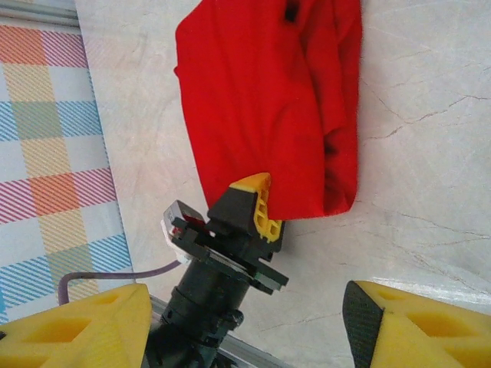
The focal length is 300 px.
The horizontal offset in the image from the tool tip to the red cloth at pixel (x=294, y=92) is 4 cm to the right.
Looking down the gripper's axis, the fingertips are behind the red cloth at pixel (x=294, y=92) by 17 cm.
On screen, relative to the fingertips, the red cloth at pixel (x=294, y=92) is higher.
